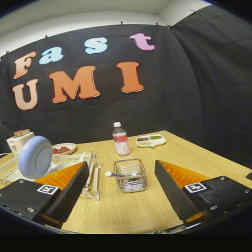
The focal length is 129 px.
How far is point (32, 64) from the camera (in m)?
0.793
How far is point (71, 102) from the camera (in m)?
0.836
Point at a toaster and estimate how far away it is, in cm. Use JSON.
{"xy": [19, 140], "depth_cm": 58.7}
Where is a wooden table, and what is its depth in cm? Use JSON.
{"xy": [200, 157], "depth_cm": 38.8}
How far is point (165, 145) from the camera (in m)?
0.593
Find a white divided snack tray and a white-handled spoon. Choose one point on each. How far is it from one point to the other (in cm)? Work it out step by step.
White divided snack tray: pixel (150, 140), depth ≈ 65.5 cm
White-handled spoon: pixel (113, 174), depth ≈ 27.3 cm
Offset in the image plane ≈ 18.5 cm
Depth offset = 65.5 - 27.3 = 38.2 cm
Total distance = sqrt(offset in the image plane^2 + depth offset^2) = sqrt(18.5^2 + 38.2^2) = 42.4 cm
